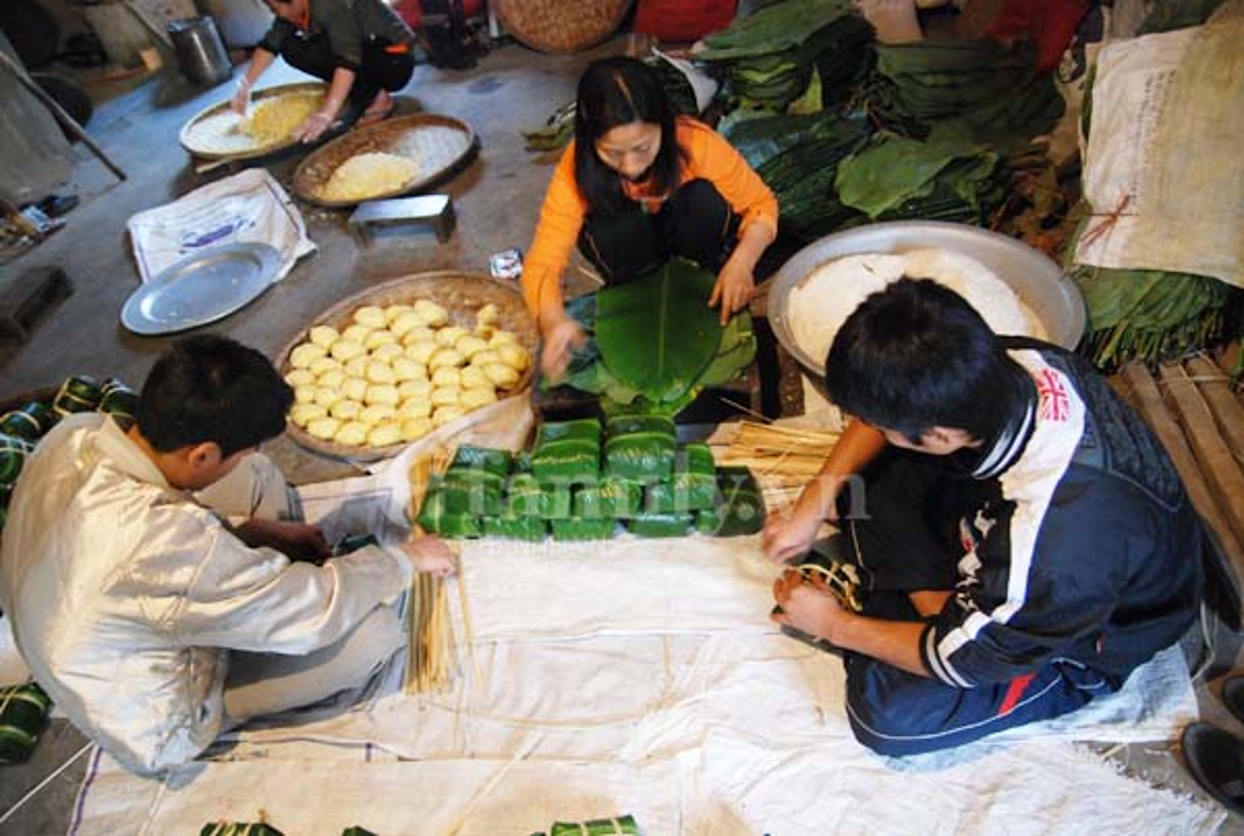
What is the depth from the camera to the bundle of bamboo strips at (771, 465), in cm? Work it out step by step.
Edge pixels: (710, 439), (837, 439)
Actual size parallel to the image plane ≈ 39.6 cm
Size in the image = 837 − 710 = 127 px
Focal length ≈ 710 px
Distance from the camera = focal length × actual size / size in the image = 710 × 39.6 / 127 = 221.4 cm
